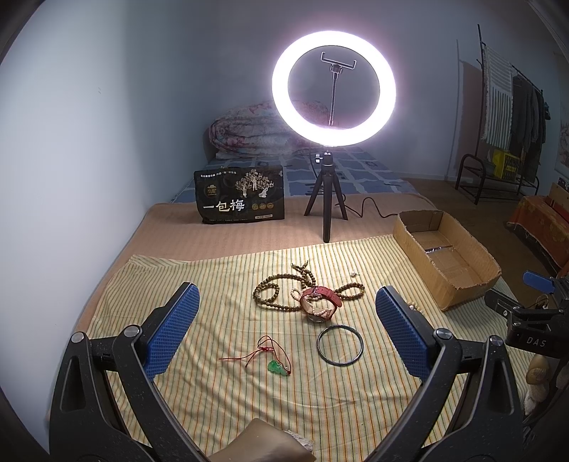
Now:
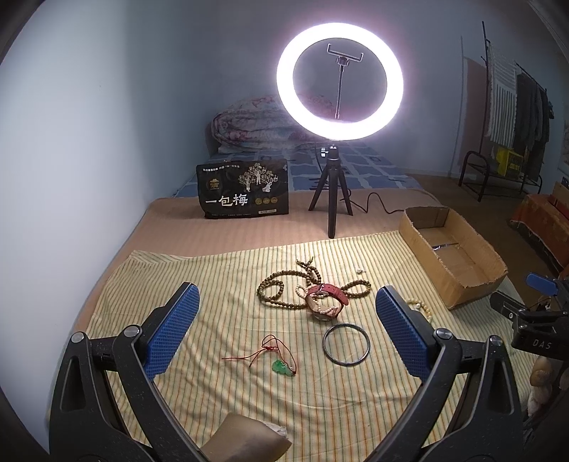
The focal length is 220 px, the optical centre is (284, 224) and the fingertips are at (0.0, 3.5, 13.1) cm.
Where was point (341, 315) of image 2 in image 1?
[335, 317]
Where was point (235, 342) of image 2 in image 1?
[232, 344]
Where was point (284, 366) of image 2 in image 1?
[279, 366]
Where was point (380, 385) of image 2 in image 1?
[373, 384]
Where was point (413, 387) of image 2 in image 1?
[406, 386]
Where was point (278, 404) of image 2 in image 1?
[273, 404]
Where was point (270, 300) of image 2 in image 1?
[266, 303]
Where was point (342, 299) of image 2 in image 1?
[336, 301]
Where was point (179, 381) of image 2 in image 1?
[177, 381]
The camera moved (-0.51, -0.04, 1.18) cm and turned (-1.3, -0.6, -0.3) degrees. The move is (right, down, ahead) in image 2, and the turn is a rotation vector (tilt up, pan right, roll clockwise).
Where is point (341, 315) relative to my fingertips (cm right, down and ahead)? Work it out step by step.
Same point in image 1: (335, 317)
Lens distortion: small
Corrected for the turn = (335, 317) rotated by (1.3, 0.6, 0.3) degrees = (336, 312)
Parallax in x = 336 - 341 = -5 px, too small to triangulate
Estimated depth ~ 32.1 cm
Right of the camera ~ 9.1 cm
Down from the camera ~ 14.6 cm
Offset = (right, down, depth) - fingertips = (9.1, 14.6, 32.1) - (0.0, 3.5, 13.1) = (9.1, 11.1, 19.0) cm
Between the fingers? no
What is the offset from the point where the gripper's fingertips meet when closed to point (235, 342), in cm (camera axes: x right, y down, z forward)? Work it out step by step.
Same point in image 1: (232, 344)
Lens distortion: too large to triangulate
Estimated depth ~ 28.4 cm
Right of the camera ~ -7.3 cm
Down from the camera ~ 17.5 cm
Offset = (right, down, depth) - fingertips = (-7.3, 17.5, 28.4) - (0.0, 3.5, 13.1) = (-7.3, 14.0, 15.3) cm
Between the fingers? no
